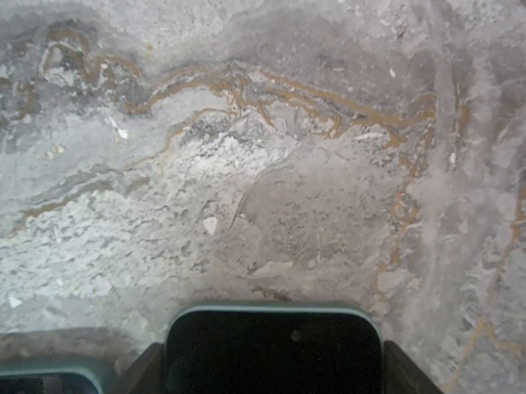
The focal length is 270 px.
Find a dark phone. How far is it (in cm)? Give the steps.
Location: (272, 378)
Edges: (164, 380), (380, 379)
Apparent size = √((380 − 164)² + (380 − 379)²) = 216 px
Physical size ≈ 6.9 cm
Depth = focal length × physical size ÷ apparent size = 270 × 6.9 ÷ 216 = 8.6 cm
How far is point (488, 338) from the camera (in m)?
0.098
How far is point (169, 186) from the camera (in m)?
0.103
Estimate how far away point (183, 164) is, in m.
0.103
